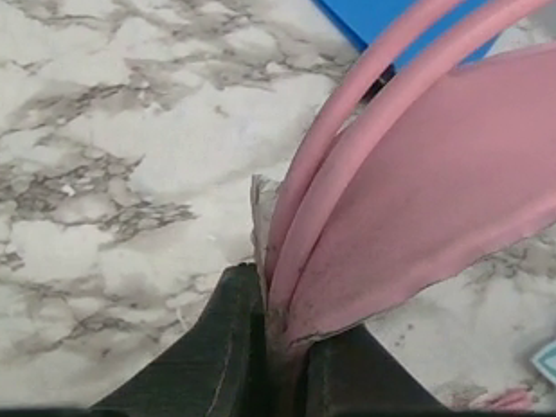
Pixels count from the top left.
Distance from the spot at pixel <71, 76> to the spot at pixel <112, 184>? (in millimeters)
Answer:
approx. 80 millimeters
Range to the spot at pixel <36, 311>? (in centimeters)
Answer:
approx. 47.1 centimeters
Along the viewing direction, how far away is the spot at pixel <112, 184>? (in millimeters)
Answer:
approx. 501 millimeters
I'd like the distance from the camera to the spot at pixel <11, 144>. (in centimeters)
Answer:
approx. 47.6 centimeters
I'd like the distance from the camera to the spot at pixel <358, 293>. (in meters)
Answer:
approx. 0.104 meters
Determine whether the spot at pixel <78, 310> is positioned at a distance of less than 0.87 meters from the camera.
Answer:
yes
